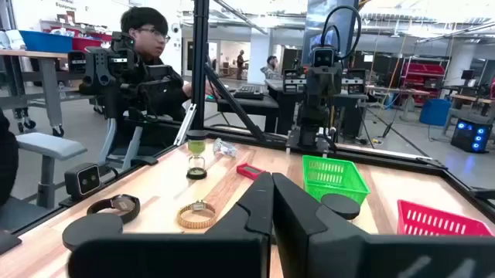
the round black disc at (339,203) distance from fingertips	227 mm
camera range to the red basket at (423,221)	400 mm
TCP correction for the red basket at (423,221)	right 271 mm, down 207 mm
